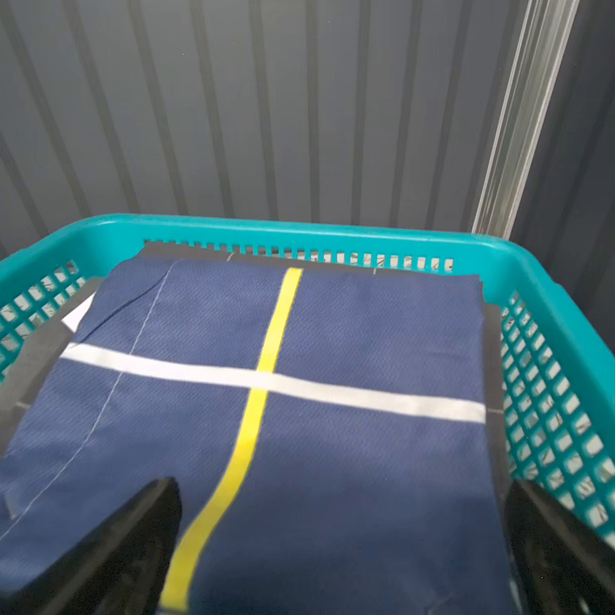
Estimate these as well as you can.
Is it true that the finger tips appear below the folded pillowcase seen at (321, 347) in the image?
Yes.
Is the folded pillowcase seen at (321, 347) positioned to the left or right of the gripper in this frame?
Left, judging by the image.
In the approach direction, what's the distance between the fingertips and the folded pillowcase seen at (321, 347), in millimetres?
It's 91 mm.
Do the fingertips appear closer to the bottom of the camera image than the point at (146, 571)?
No.
